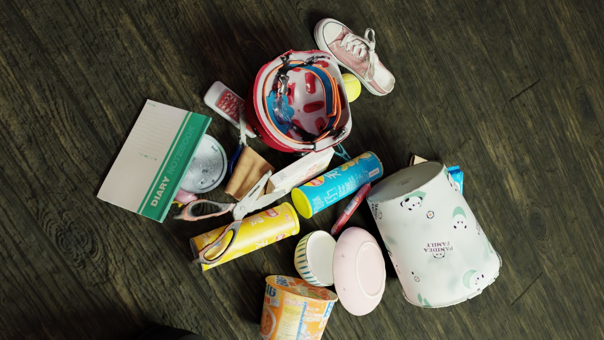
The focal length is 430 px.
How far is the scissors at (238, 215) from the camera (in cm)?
81.4
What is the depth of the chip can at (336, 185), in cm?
96.8
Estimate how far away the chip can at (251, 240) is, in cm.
87.2
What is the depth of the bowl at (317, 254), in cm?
92.4
